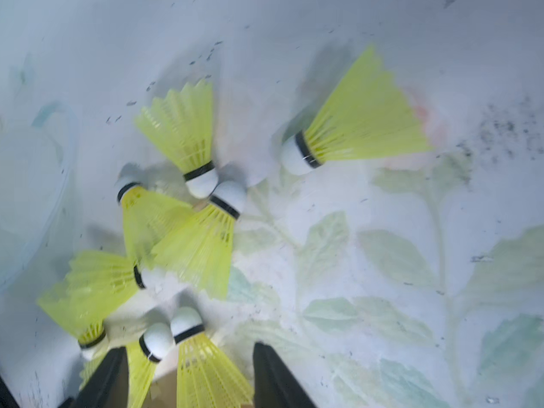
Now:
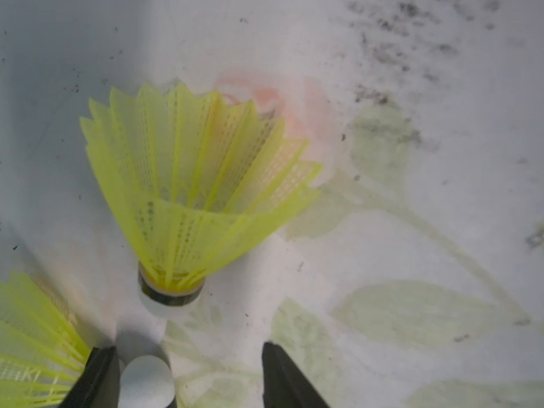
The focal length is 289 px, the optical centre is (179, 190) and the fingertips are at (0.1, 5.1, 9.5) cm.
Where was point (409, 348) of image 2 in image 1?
[380, 273]
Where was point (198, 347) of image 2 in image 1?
[268, 204]
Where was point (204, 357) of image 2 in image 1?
[267, 211]
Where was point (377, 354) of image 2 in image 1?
[362, 267]
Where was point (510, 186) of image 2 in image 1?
[486, 229]
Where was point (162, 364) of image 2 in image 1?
[243, 195]
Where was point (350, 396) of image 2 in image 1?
[329, 280]
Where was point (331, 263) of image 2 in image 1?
[380, 208]
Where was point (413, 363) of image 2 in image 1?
[375, 282]
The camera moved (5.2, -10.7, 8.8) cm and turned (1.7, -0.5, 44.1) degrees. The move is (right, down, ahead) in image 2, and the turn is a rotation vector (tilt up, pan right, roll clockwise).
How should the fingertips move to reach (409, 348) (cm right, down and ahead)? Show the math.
In image 1: (380, 273)
Lens distortion: small
Corrected for the turn = (380, 273) rotated by (-1.7, 0.5, -44.1) degrees = (388, 116)
Shift in y = 116 − 348 = -232 px
Pixels from centre = 116 − 190 = -74 px
Depth = (focal length × move down − pixels from centre × move ahead) ÷ shift = (289 × (-10.7) − (-74) × 8.8) ÷ (-232) = (-3092.3 − (-651.2)) ÷ (-232) = -2441.1 ÷ (-232) = 10.5 cm
Right of the camera ≈ 8.4 cm
Down from the camera ≈ 5.4 cm
From the fingertips = (right, down, depth) − fingertips = (8.4, 5.4, 10.5) − (0.1, 5.1, 9.5) = (8.3, 0.3, 1.0) cm
If I closed now, would that point be between the fingertips? no
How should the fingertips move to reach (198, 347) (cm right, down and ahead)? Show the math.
In image 1: (268, 204)
Lens distortion: small
Corrected for the turn = (268, 204) rotated by (-1.7, 0.5, -44.1) degrees = (258, 145)
Shift in y = 145 − 347 = -202 px
Pixels from centre = 145 − 190 = -45 px
Depth = (focal length × move down − pixels from centre × move ahead) ÷ shift = (289 × (-10.7) − (-45) × 8.8) ÷ (-202) = (-3092.3 − (-396)) ÷ (-202) = -2696.3 ÷ (-202) = 13.3 cm
Right of the camera ≈ 0.9 cm
Down from the camera ≈ 6.8 cm
From the fingertips = (right, down, depth) − fingertips = (0.9, 6.8, 13.3) − (0.1, 5.1, 9.5) = (0.8, 1.7, 3.8) cm
If I closed now, would that point be between the fingertips? no
